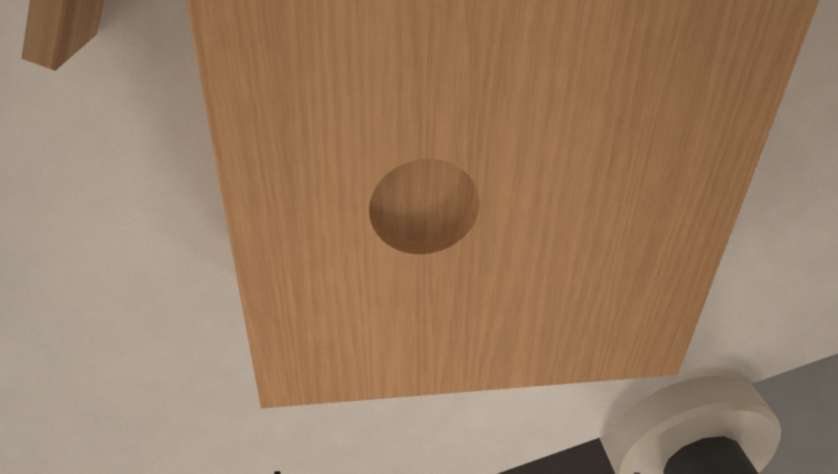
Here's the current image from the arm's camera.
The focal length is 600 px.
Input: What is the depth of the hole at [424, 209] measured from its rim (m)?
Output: 0.008
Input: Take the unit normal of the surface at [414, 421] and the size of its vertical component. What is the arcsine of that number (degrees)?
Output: 90
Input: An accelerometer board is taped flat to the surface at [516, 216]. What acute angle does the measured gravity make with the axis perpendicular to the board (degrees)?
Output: 0
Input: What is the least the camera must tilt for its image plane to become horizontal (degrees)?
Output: 35
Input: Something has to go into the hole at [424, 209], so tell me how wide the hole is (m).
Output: 0.031
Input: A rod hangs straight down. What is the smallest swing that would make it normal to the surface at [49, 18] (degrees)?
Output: 0
